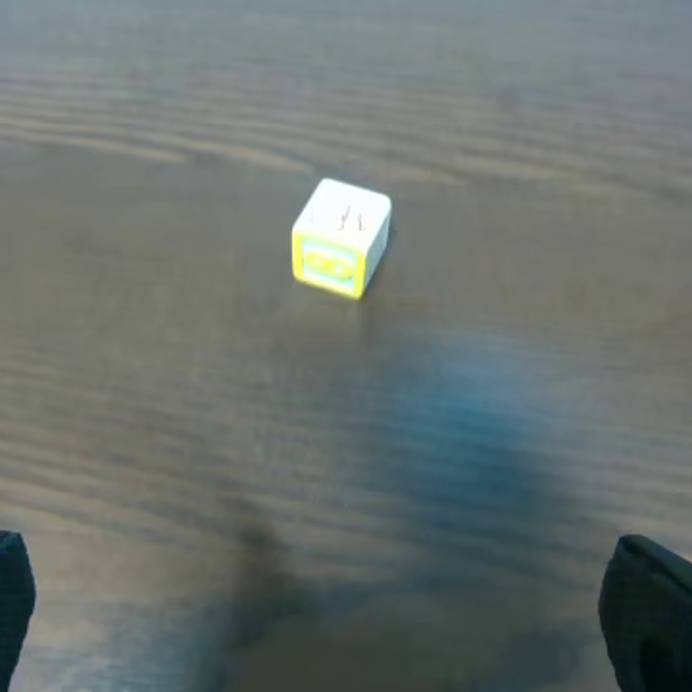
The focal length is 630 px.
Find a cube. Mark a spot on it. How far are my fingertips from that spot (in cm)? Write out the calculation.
Where the fingertips would meet: pixel (306, 567), depth ~ 9.5 cm
Cube: pixel (339, 231), depth ~ 23.4 cm
Ahead = object depth - fingertip depth = 23.4 - 9.5 = 13.9 cm
Right of the fingertips ~ 1.1 cm
Down from the fingertips ~ -7.7 cm
Distance = sqrt(ahead**2 + right**2 + down**2) = sqrt(13.9**2 + 1.1**2 + (-7.7)**2) = 15.9 cm
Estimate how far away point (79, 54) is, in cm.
35.6
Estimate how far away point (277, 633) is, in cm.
18.5
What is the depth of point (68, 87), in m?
0.338
